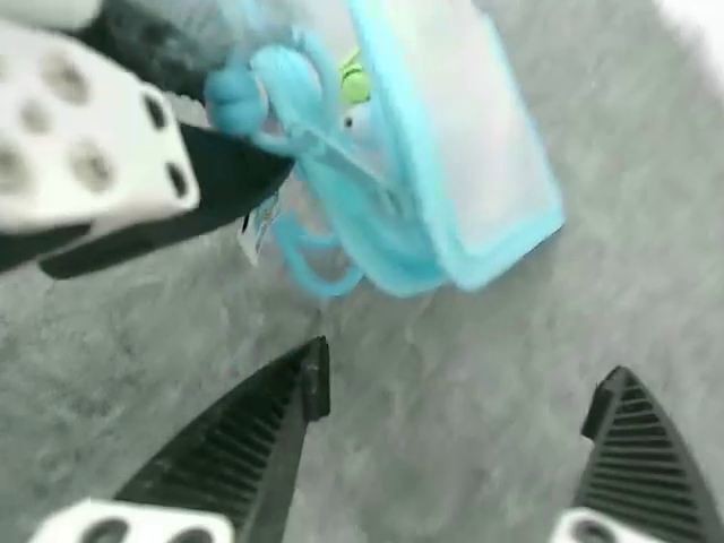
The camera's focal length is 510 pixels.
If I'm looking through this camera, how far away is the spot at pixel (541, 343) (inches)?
Approx. 10.2in.
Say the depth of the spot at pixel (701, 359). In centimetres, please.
Approx. 28.4cm.
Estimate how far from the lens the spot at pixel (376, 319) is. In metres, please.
Approx. 0.240m.
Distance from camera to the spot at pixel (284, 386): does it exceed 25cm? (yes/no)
No.
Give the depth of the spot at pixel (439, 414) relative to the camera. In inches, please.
Approx. 9.2in.
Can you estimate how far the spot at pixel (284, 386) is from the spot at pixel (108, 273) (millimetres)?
Approx. 138mm.
